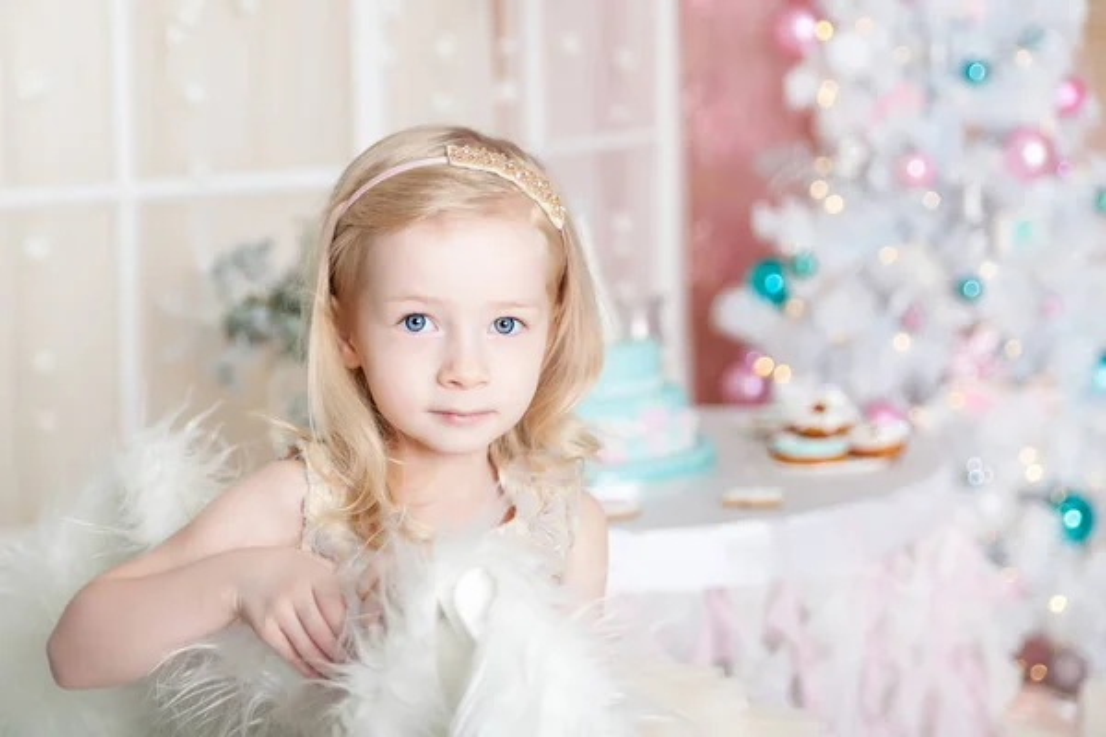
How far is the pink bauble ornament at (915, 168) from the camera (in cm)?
344.9
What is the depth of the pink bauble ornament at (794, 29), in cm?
358.6
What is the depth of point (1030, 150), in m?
3.36
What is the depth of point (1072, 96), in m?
3.38
